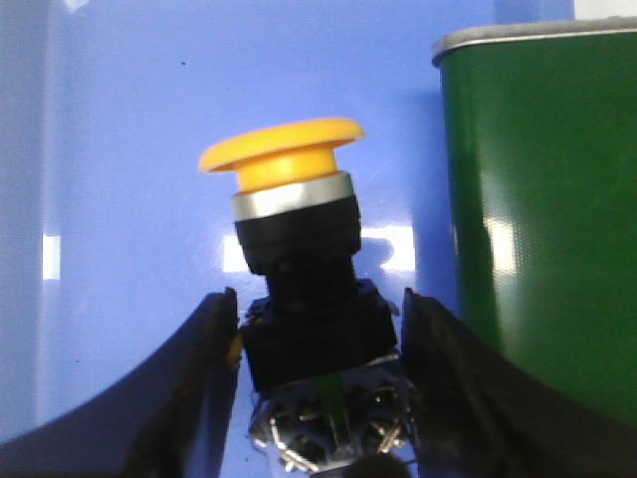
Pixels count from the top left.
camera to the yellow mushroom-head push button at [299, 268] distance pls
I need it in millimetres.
109

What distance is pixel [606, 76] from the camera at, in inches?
6.2

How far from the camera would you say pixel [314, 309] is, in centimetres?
11.0

